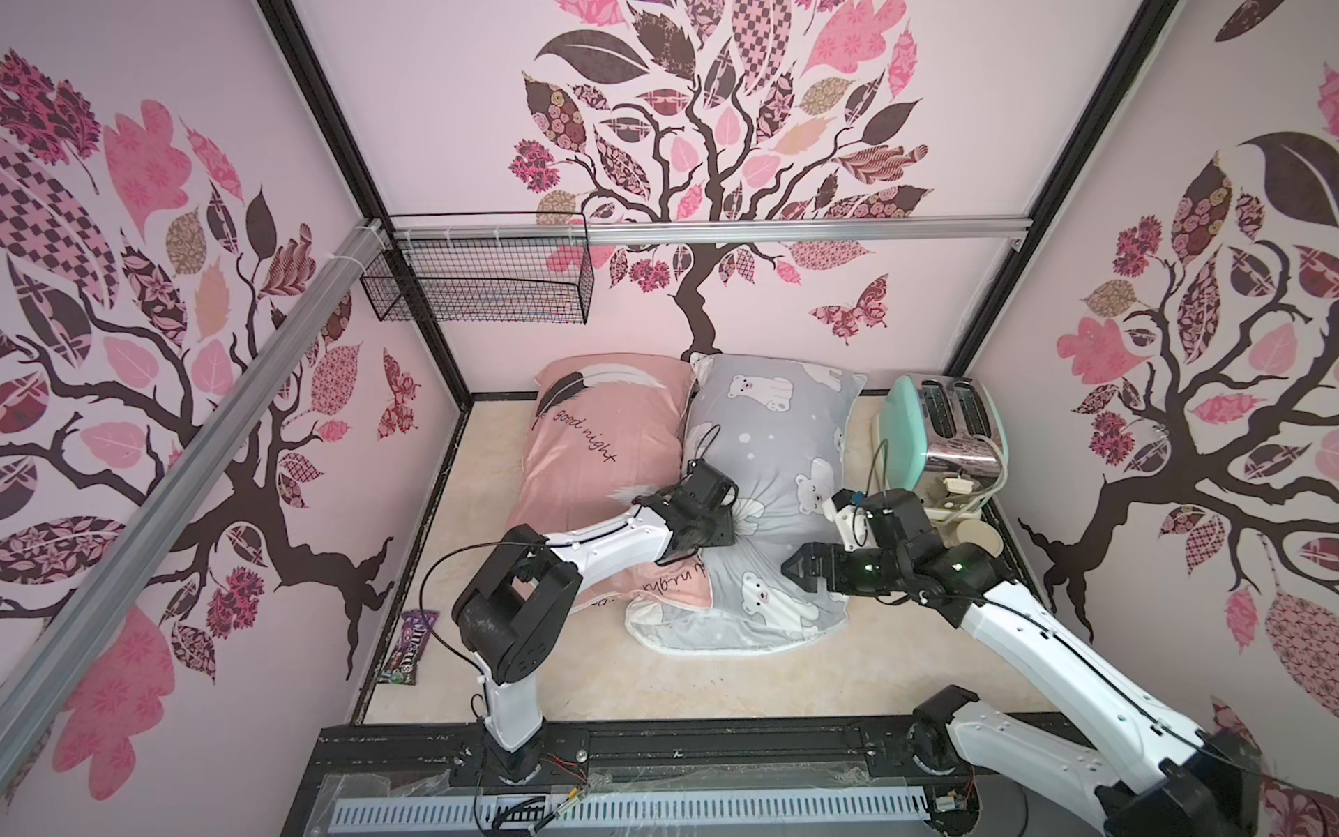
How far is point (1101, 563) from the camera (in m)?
0.826
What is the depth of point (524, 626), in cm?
47.4
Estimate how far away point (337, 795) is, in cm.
72.3
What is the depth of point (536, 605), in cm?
47.6
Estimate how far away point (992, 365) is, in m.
1.132
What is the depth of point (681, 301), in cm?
110.5
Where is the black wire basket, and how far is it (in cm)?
(525, 282), 81.9 cm
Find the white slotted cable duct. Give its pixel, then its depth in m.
(577, 807), 0.713 m
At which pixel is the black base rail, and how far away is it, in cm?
(583, 756), 74.3 cm
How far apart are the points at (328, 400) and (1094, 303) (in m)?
1.253
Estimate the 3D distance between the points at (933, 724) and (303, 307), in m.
1.047
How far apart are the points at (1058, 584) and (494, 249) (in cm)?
120.4
